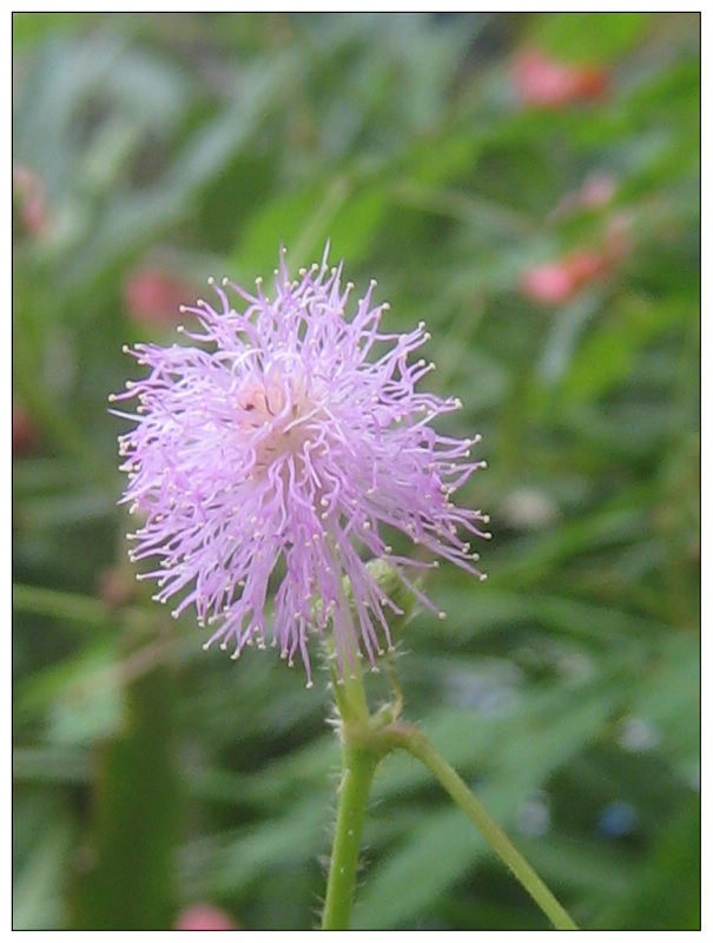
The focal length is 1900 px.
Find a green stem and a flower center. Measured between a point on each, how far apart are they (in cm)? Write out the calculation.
Green stem: pixel (481, 820), depth ≈ 9.4 cm
Flower center: pixel (275, 415), depth ≈ 9.8 cm
Difference across the image ≈ 2.3 cm
Depth difference = 9.8 - 9.4 = 0.4 cm
Distance = √(difference across the image² + depth difference²) = √(2.3² + 0.4²) = 2.3 cm
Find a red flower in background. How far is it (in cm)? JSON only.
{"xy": [576, 268], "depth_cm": 19.0}
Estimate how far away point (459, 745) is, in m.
0.15
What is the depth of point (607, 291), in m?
0.19
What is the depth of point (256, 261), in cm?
15.5
